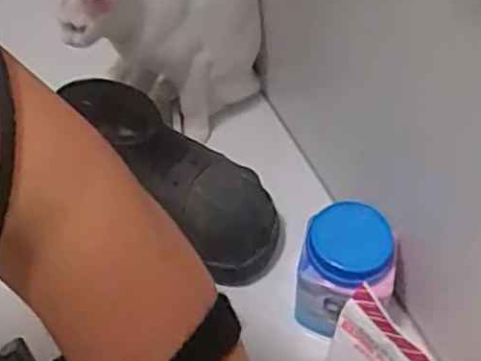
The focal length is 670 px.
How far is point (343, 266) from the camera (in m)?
0.590
